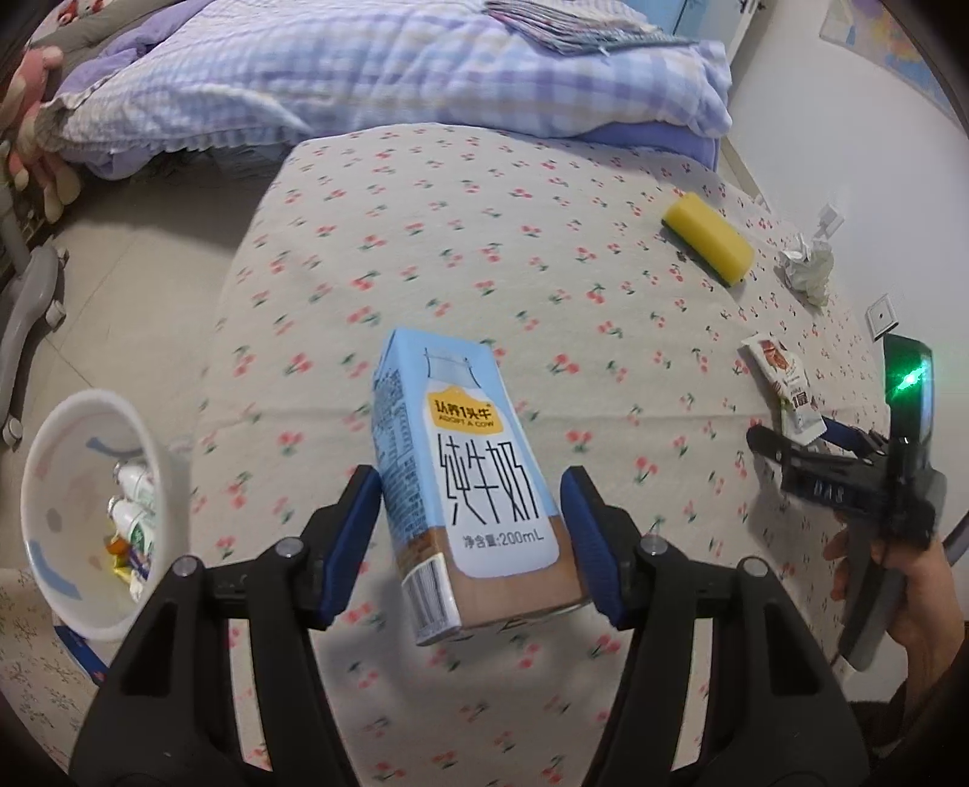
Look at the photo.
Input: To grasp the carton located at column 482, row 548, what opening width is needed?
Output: Close to 4.5 cm.
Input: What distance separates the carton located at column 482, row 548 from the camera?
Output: 8.4 cm from the camera.
